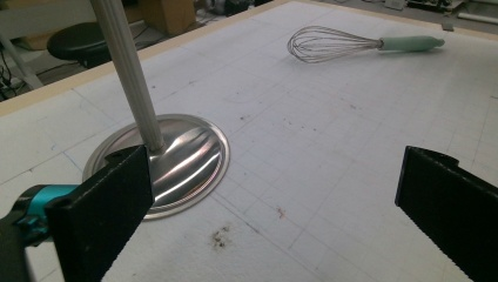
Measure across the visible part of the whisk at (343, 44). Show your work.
Physical size ≈ 27.2 cm
Endpoints: (288, 44), (442, 44)
Apparent size = 442 - 288 = 154 px
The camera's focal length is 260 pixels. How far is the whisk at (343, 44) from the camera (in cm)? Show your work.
Distance from the camera = focal length × physical size / apparent size = 260 × 27.2 / 154 = 45.9 cm
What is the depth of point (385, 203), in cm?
22.6
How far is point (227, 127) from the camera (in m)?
0.31
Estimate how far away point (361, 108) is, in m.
0.33
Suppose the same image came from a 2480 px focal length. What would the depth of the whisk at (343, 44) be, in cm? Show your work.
Distance from the camera = focal length × physical size / apparent size = 2480 × 27.2 / 154 = 438.0 cm
